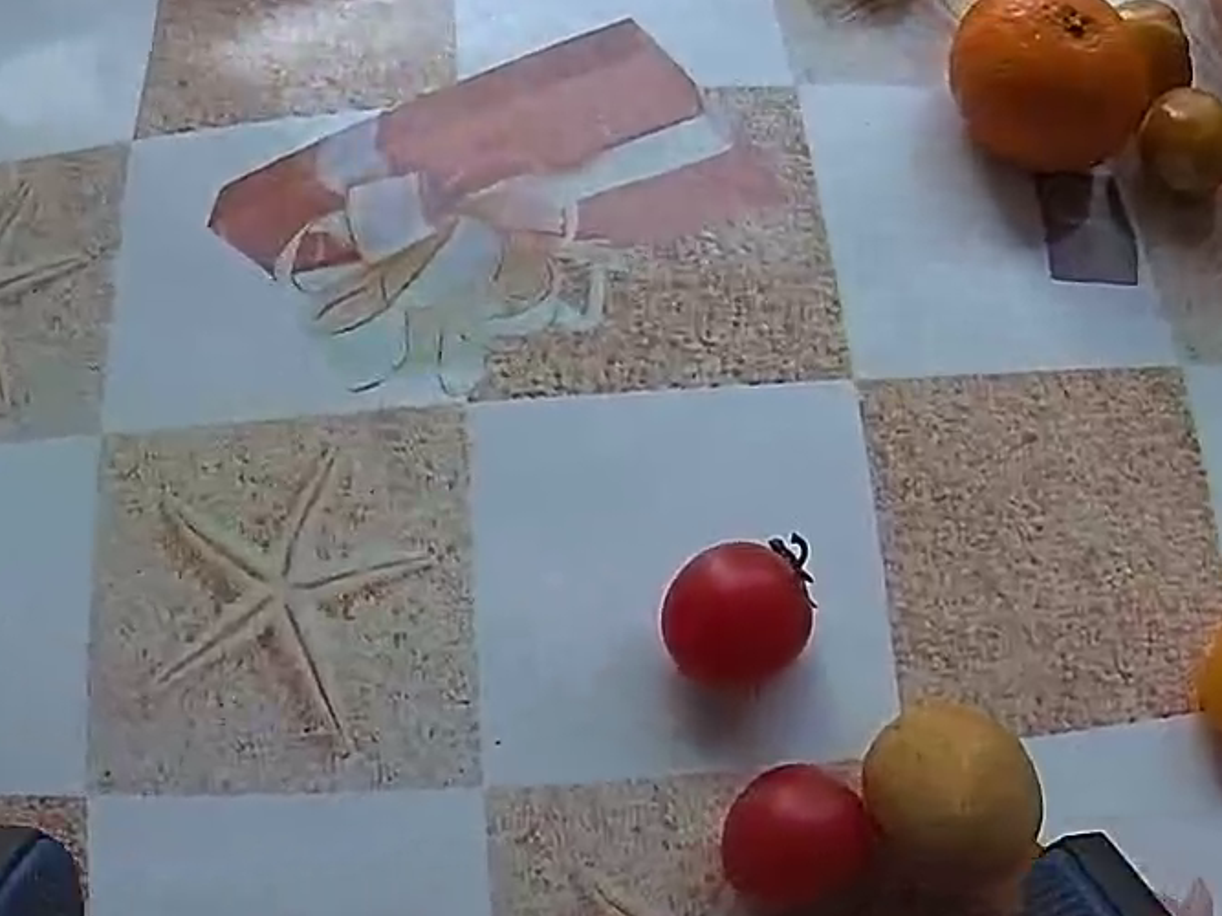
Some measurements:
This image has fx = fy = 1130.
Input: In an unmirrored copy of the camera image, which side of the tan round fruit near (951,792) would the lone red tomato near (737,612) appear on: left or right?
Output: left
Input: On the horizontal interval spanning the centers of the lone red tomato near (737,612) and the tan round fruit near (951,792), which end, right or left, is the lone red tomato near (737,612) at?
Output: left
